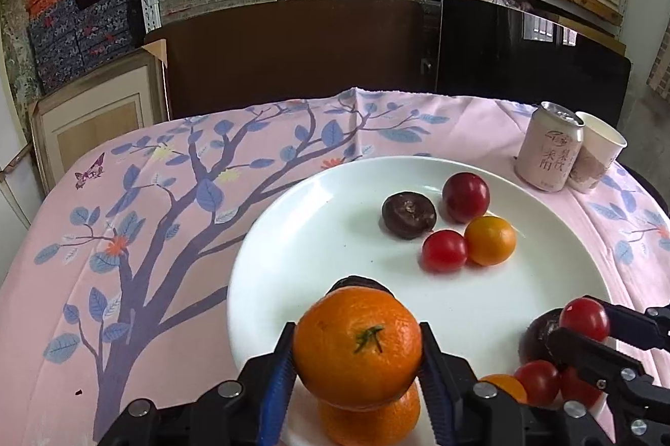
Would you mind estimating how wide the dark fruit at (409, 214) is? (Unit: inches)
1.6
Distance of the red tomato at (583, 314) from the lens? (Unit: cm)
12.3
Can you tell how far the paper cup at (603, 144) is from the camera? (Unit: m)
0.243
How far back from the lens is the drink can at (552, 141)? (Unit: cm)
25.5
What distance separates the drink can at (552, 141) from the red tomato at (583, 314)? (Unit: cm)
21.4
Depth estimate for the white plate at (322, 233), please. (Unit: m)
0.226
